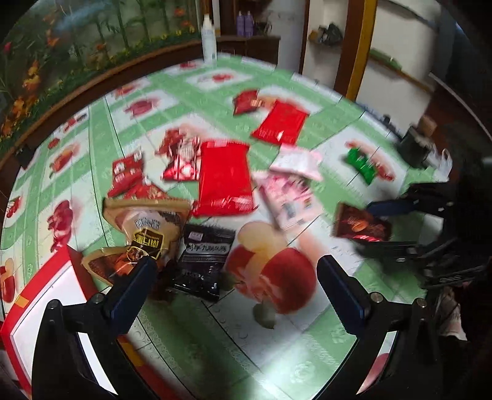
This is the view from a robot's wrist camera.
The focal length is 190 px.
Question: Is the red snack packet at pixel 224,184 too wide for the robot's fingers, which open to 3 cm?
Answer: yes

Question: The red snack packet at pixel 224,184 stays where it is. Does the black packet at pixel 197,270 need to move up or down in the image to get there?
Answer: up

